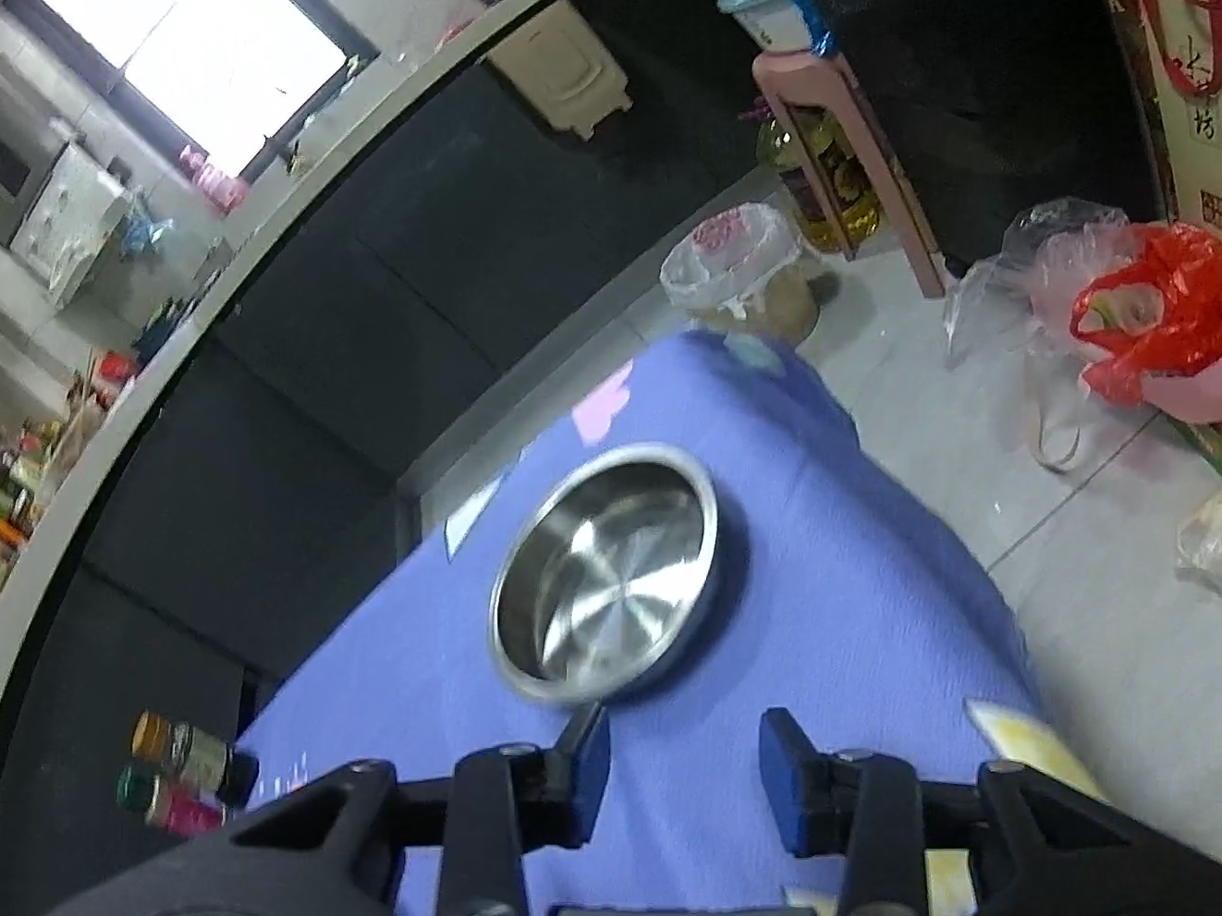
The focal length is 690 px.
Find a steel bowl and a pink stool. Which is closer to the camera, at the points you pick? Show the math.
Steel bowl: at (607, 578), depth: about 31.2 cm
Pink stool: at (797, 77), depth: about 79.5 cm
Compare the depths: 31.2 < 79.5
Answer: steel bowl
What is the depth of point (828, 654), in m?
0.23
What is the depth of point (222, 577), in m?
0.86
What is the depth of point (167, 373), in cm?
96.2
